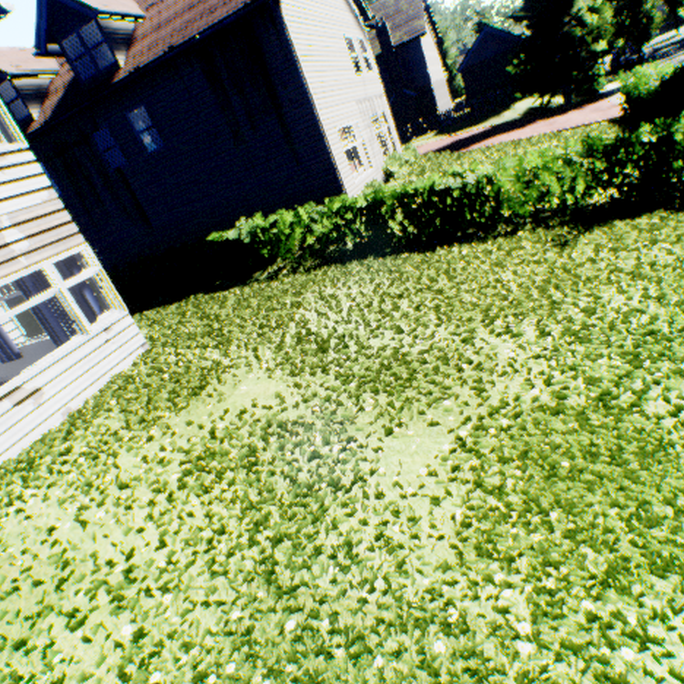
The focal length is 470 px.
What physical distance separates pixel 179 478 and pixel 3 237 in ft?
18.3

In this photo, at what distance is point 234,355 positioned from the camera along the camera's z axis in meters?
8.96

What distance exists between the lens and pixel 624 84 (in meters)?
20.5

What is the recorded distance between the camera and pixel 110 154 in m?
18.8

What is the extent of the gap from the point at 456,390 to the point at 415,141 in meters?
36.3

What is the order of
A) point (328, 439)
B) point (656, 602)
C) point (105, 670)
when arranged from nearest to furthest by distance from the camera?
point (656, 602), point (105, 670), point (328, 439)

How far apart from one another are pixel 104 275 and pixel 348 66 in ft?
48.3

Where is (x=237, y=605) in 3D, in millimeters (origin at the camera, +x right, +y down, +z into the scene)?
(-896, 2272, 4070)

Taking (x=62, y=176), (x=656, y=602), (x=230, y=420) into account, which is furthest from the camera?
(x=62, y=176)

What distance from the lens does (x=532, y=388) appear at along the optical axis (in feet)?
18.7

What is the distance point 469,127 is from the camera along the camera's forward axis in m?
35.3

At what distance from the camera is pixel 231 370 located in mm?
8458

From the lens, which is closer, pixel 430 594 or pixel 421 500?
pixel 430 594

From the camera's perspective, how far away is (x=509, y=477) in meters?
4.59

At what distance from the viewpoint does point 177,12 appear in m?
16.3

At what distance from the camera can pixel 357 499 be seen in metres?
4.77

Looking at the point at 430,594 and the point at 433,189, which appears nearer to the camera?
the point at 430,594

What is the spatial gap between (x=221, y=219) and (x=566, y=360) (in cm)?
1539

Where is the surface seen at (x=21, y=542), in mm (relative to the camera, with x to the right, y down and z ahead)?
(-3870, 2427, 5725)

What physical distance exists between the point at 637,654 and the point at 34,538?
619 cm

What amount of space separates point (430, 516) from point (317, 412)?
91.9 inches

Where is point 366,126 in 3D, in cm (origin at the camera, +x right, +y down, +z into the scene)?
(105, -921, 1984)

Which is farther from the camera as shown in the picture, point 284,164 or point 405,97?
point 405,97
